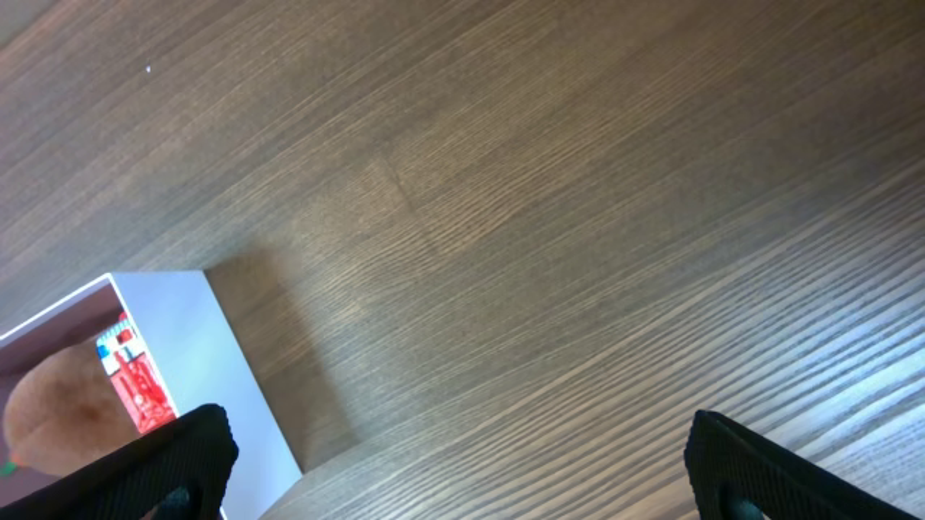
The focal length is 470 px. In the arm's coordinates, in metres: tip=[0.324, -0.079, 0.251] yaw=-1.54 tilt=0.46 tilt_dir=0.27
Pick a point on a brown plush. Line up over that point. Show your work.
Brown plush: pixel (68, 425)
Where the gripper would land: (499, 311)
Gap right in the picture: about -0.294 m
Gap up in the picture: about -0.079 m
Picture right, in the arm's axes = (cos(yaw), sin(yaw)) = (cos(-1.54), sin(-1.54)) = (0.031, -1.000)
Picture up, in the arm's axes = (-sin(yaw), cos(yaw)) = (1.000, 0.031)
Move = gap right * picture right + gap up * picture up = -0.294 * (0.031, -1.000) + (-0.079) * (1.000, 0.031) = (-0.088, 0.292) m
Target = tip + move = (0.324, -0.079) + (-0.088, 0.292) = (0.236, 0.213) m
Length of the move = sqrt((-0.088)^2 + 0.292^2) = 0.305 m
Lined up before the move (within 0.02 m)? 0.305 >= 0.02, so no
